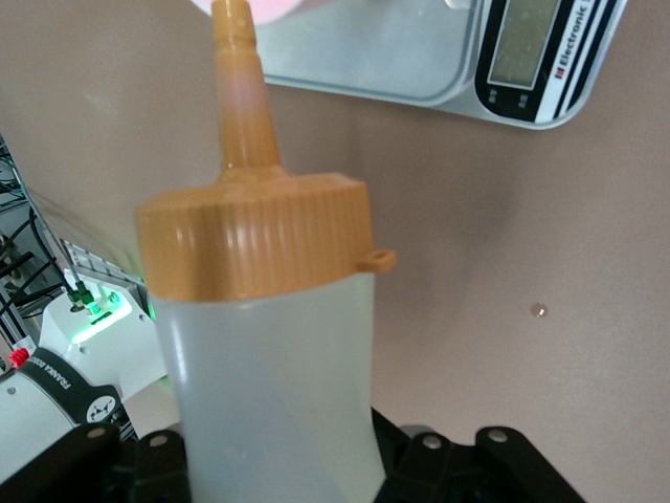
[request] Is the spot at column 77, row 384 at a shallower depth than the orange cap near column 258, row 236? Return a boolean.
[reply] False
[request] How far does the sauce bottle near column 266, row 355 lie from the point of view of this shot in metres? Round it.
[reply] 0.09 meters.
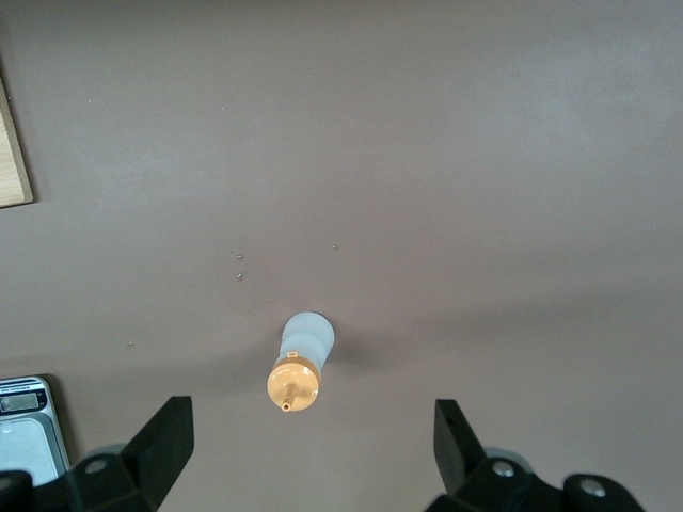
[request] Is the spot at column 348, row 282 at a shallower depth than the bottle near column 301, row 363? Return a boolean.
[reply] False
[request] How far does the spot at column 628, row 45 lie from the point of view of this shot in metres? Round it.
[reply] 0.51 meters.
